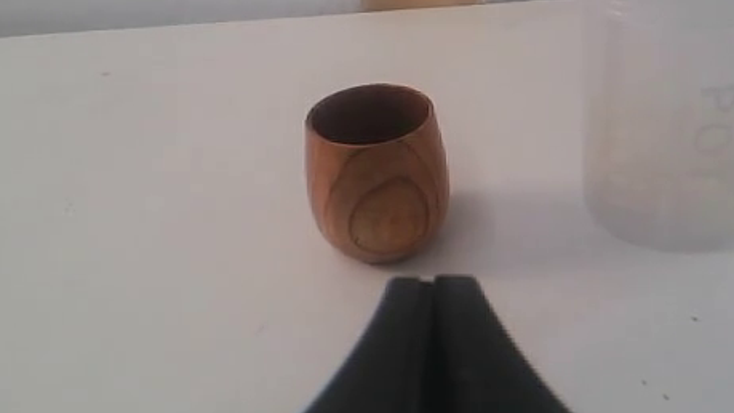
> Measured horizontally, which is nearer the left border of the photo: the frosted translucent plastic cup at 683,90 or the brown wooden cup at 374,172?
the brown wooden cup
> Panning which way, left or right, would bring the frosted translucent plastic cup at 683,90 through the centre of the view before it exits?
right
